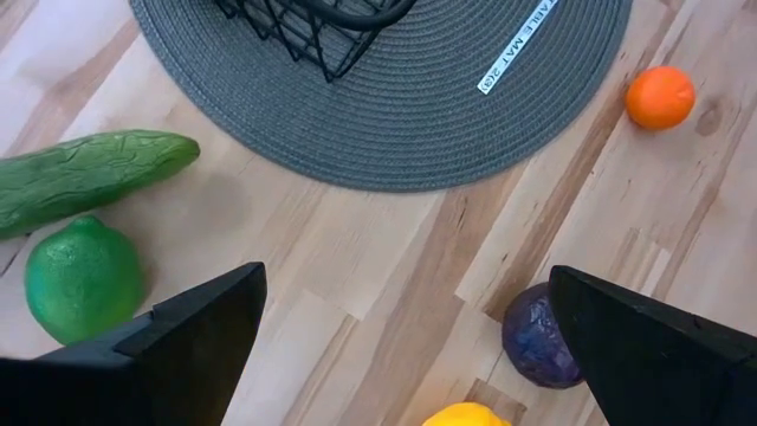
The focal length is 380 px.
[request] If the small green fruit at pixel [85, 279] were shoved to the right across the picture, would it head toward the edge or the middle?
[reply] the middle
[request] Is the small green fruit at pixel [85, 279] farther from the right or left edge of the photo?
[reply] right
